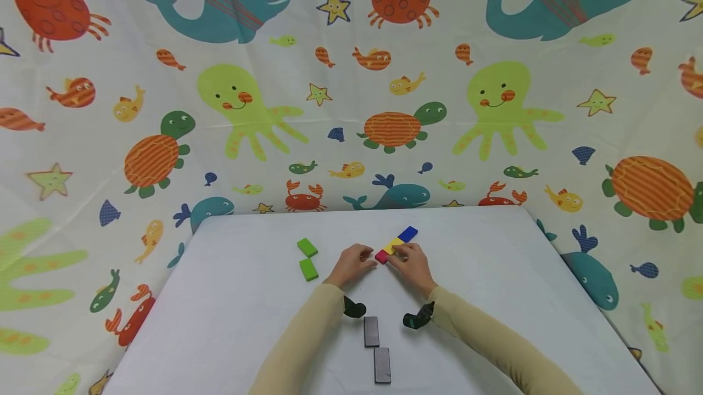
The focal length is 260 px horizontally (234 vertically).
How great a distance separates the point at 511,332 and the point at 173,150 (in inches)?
31.78

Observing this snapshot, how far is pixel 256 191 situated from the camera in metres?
0.807

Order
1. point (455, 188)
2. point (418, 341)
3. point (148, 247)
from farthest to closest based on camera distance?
point (455, 188) → point (148, 247) → point (418, 341)

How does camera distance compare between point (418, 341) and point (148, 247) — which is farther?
point (148, 247)

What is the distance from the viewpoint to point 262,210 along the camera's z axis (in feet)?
2.818

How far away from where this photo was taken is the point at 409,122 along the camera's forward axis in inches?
26.49

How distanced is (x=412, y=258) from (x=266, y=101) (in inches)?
21.67

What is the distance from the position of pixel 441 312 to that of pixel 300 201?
561 millimetres

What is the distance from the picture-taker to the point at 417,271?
573 mm

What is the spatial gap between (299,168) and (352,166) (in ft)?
0.519

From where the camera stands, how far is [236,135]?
0.680 m

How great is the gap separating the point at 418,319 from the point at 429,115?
0.521 meters

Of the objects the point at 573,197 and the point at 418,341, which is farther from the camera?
the point at 573,197

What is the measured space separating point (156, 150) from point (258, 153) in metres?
0.227

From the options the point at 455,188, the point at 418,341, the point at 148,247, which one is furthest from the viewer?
the point at 455,188

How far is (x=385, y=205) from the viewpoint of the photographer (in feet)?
2.861

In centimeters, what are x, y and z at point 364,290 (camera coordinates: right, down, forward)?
(1.7, 24.7, 61.5)

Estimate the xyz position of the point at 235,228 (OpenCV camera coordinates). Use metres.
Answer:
(-0.370, 0.102, 0.776)

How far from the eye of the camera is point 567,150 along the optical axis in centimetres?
61.8

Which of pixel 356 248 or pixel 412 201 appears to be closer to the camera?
pixel 356 248

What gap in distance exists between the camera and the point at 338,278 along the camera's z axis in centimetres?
54.5

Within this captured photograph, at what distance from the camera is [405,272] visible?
23.34 inches

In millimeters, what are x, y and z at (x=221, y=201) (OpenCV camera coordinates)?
(-426, 11, 805)
